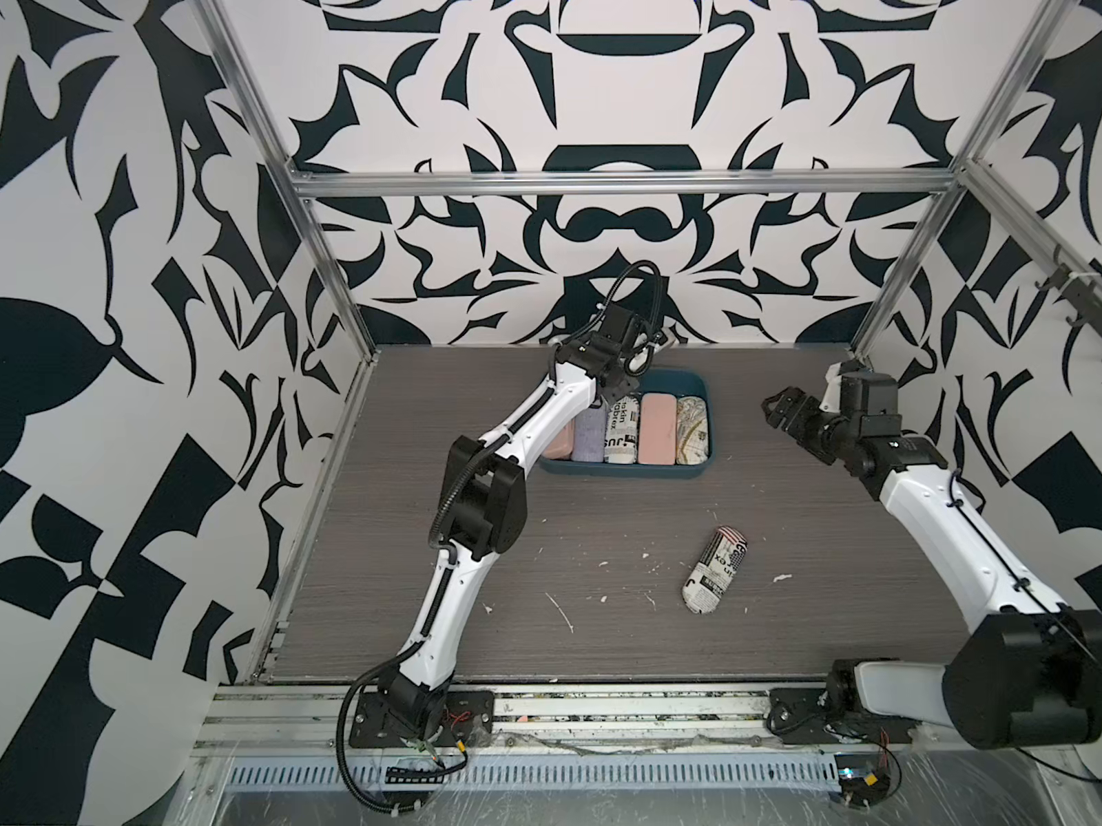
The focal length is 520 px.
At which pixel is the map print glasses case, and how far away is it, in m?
(692, 416), 1.015 m
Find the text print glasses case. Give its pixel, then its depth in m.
(620, 438), 0.984 m
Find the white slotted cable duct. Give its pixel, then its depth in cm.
(589, 772), 71.8 cm
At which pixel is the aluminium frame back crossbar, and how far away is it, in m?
(301, 182), 0.931 m
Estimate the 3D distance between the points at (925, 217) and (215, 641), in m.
1.418
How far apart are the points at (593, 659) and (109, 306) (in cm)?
78.8
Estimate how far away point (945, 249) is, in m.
1.005
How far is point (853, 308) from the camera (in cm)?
120.1
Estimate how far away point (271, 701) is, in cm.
78.5
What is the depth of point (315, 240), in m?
1.013
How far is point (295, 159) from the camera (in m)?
0.919
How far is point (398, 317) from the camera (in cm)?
120.0
